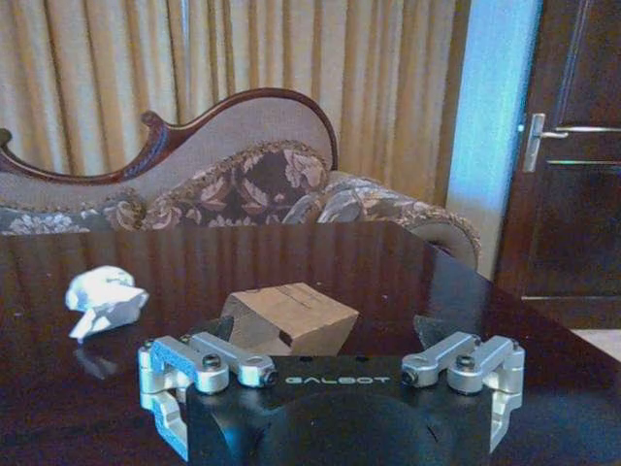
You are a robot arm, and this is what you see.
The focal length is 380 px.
<question>At what distance from the camera does point column 566, row 370 appear in centimetres?</question>
<answer>27</answer>
<question>At what distance from the camera does point column 47, row 360 appear in centimetres?</question>
<answer>26</answer>
<question>At what distance from the camera does point column 124, row 95 appear in centimetres?</question>
<answer>194</answer>
<question>At what distance from the camera does point column 228, row 159 appear in centimetres?</question>
<answer>144</answer>
